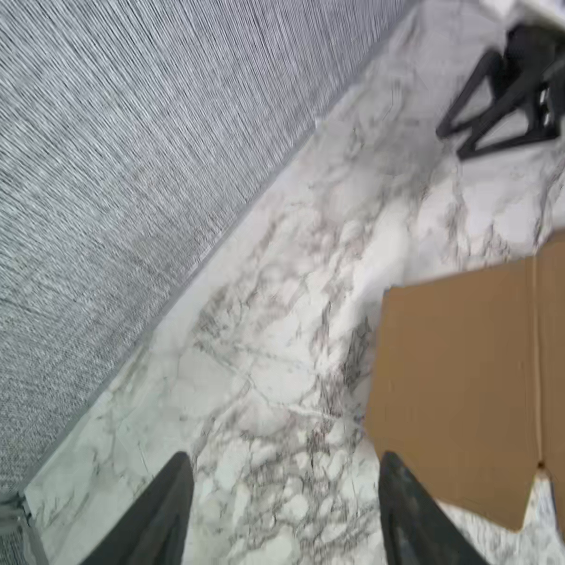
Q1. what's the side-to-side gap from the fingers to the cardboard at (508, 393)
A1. right: 6.3 inches

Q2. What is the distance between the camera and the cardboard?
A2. roughly 8.8 inches

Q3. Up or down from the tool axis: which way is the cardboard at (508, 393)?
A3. down

